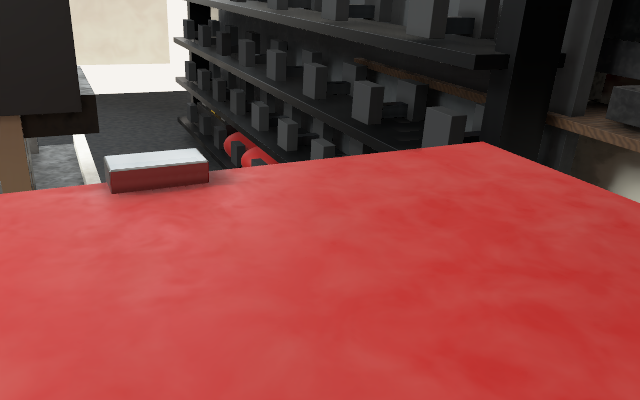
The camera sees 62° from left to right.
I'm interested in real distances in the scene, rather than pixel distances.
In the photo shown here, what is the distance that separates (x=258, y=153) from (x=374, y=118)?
4.542 feet

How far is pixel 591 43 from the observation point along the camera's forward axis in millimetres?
1497

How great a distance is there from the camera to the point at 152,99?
5.836 m

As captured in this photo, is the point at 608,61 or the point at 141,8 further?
the point at 141,8

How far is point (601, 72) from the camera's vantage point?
161.7 centimetres

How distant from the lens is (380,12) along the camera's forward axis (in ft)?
7.045

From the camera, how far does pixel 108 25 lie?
7.574 meters

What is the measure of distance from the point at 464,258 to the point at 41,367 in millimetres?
253

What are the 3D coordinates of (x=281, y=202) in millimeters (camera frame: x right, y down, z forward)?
(-31, 2, 428)

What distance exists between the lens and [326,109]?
2204 millimetres

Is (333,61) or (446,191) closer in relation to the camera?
(446,191)

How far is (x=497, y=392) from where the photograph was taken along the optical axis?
23.9 centimetres

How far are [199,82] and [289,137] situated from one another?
162.2cm

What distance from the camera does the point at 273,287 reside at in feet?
1.018

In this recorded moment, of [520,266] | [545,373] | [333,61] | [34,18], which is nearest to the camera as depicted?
[545,373]

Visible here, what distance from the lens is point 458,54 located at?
1417 mm

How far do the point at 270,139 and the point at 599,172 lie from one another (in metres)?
1.632

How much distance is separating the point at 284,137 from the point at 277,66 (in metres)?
0.355

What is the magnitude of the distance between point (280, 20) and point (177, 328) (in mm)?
2312

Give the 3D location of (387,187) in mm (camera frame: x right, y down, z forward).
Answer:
(60, -11, 472)

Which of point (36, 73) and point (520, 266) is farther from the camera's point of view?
point (36, 73)

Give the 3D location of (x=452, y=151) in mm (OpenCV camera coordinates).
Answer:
(146, -53, 586)

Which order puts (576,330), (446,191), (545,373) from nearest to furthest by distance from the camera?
(545,373) → (576,330) → (446,191)
